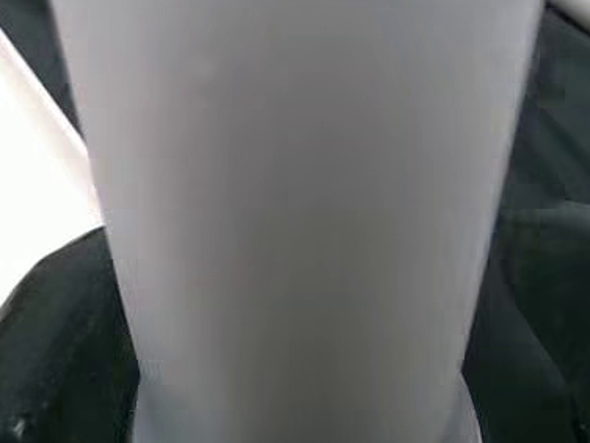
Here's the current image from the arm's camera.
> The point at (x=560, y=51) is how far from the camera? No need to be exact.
0.24 m.
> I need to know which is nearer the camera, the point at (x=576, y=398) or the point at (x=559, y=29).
The point at (x=576, y=398).
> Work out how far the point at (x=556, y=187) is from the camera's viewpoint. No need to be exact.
0.18 m.
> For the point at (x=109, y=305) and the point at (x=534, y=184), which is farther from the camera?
The point at (x=534, y=184).
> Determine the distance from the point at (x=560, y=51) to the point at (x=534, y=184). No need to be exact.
0.09 m.
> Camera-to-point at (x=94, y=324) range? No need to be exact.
0.07 m.
